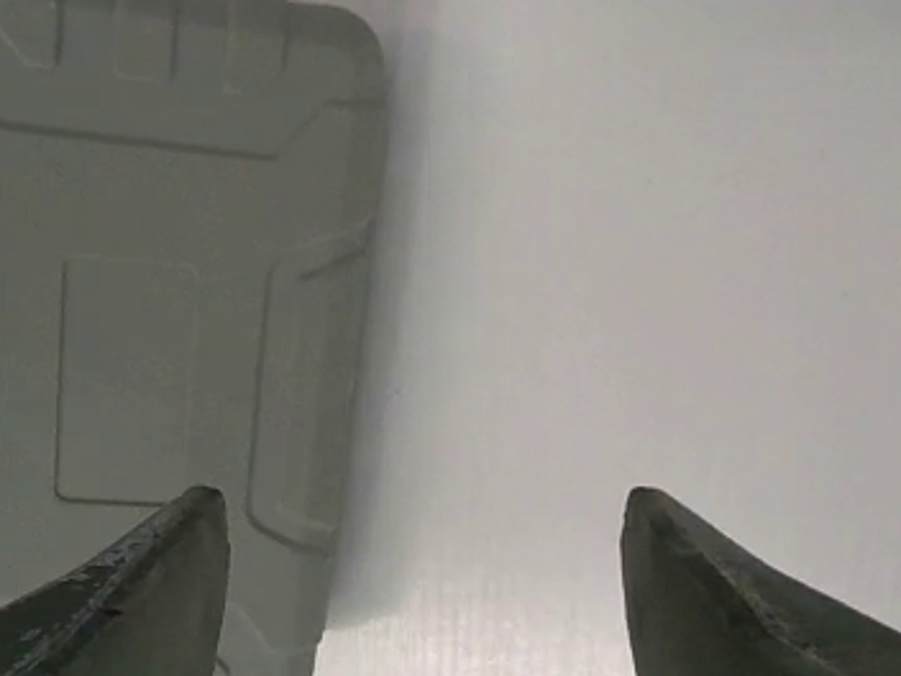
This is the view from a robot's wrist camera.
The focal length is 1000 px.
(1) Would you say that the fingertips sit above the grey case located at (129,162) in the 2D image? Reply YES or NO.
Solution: NO.
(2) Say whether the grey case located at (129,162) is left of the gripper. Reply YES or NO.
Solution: YES.
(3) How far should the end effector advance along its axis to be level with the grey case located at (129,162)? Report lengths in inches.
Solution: 4.9
